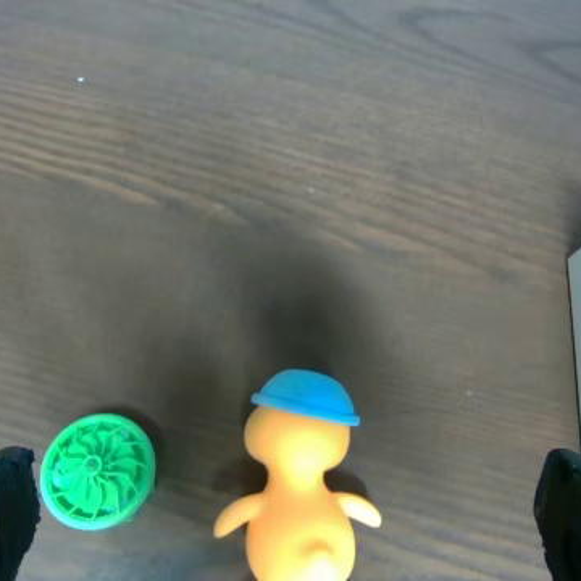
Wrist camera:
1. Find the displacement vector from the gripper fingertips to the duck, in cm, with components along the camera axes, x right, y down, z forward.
(0.8, 6.4, 13.3)
